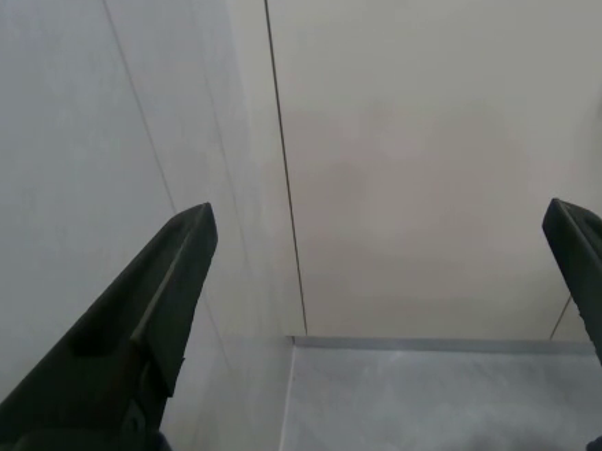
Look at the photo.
Which lies at the greater depth: the surface at (442, 298) or the surface at (495, 13)?

surface at (442, 298)

What's the camera-distance offset of the surface at (322, 63) beyond the surface at (140, 80)? Use metres. Digits only.

0.194

What's the spatial distance between the surface at (111, 59) and the surface at (442, 298)? Use metres. Digits only.

0.572

The surface at (140, 80) is how far from the surface at (322, 63)? Use metres. Digits only.

0.238

Please tell me the depth of the surface at (111, 59) as seen from the camera. Use metres. Digits only.

0.233

